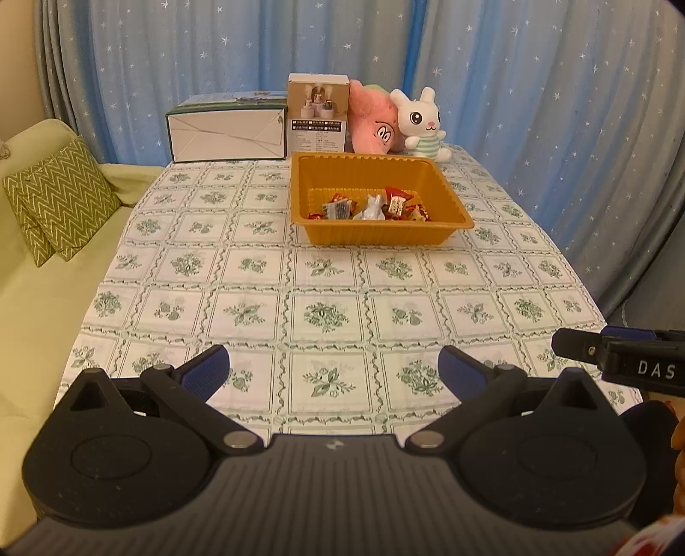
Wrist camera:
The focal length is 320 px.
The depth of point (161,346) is 0.33 meters.
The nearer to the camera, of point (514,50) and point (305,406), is point (305,406).
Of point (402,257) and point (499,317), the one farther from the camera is point (402,257).
